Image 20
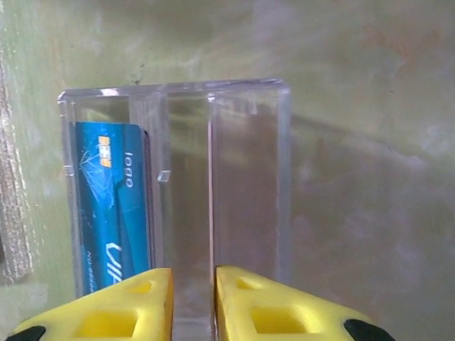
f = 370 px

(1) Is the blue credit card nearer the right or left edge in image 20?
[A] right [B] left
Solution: B
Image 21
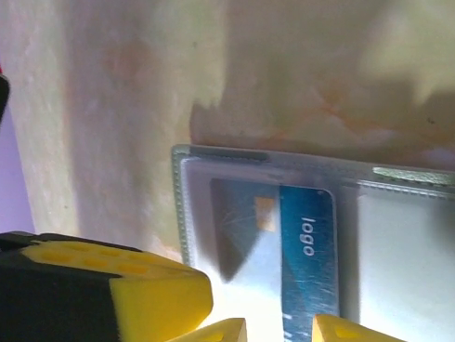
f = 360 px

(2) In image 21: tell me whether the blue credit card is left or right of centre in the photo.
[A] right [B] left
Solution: A
